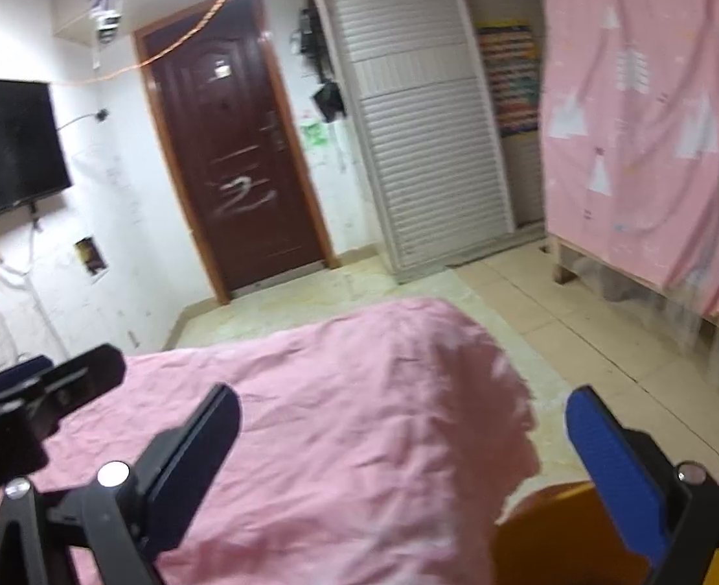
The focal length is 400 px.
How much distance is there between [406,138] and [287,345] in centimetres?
180.1

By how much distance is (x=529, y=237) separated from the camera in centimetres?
223.7

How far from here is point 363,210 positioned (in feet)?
8.708

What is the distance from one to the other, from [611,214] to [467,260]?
1068 millimetres

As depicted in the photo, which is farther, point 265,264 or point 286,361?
point 265,264

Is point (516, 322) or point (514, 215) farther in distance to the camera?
point (514, 215)

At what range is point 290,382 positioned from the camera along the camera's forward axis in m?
0.322

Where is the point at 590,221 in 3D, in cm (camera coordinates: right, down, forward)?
(88.3, -27.3, 133.5)

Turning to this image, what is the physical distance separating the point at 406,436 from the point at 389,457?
19 millimetres

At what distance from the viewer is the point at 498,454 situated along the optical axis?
11.07 inches

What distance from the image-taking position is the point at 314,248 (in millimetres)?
2766

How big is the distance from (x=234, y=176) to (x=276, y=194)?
0.319 metres

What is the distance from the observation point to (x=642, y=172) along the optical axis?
1.024 meters

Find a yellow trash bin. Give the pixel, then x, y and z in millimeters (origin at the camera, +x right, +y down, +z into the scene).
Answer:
(563, 549), at (184, 246, 283)

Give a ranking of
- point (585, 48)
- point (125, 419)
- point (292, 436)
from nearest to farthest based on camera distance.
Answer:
point (292, 436)
point (125, 419)
point (585, 48)

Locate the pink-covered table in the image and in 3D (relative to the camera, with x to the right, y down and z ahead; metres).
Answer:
(330, 457), at (-0.020, 0.106, 0.243)

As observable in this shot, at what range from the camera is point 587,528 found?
0.883ft

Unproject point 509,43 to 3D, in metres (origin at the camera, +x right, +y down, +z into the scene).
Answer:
(0.818, -1.424, 1.831)

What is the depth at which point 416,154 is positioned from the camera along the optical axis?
1984mm
